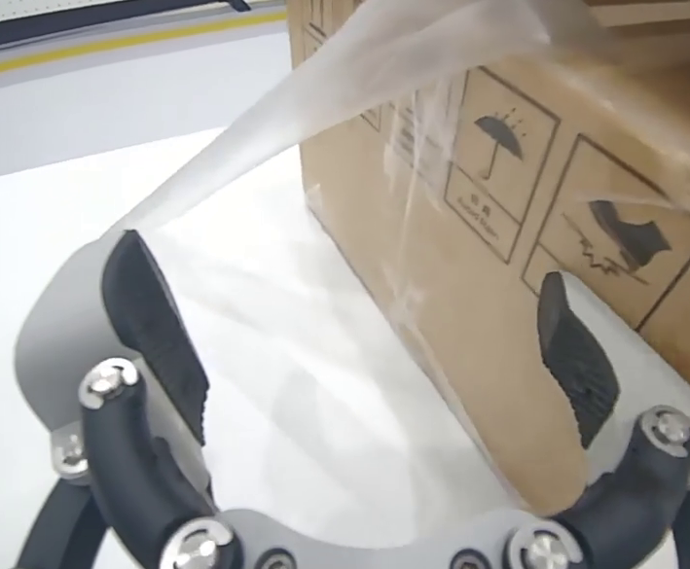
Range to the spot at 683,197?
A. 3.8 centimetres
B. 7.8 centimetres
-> B. 7.8 centimetres
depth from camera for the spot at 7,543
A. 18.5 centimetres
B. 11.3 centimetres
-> A. 18.5 centimetres
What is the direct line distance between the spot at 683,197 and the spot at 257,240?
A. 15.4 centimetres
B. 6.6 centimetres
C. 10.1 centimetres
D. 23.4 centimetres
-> D. 23.4 centimetres
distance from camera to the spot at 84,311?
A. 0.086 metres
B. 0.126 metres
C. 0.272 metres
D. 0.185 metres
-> A. 0.086 metres
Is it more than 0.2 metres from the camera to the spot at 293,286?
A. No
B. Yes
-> B. Yes
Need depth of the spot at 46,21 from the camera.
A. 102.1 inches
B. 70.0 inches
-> B. 70.0 inches
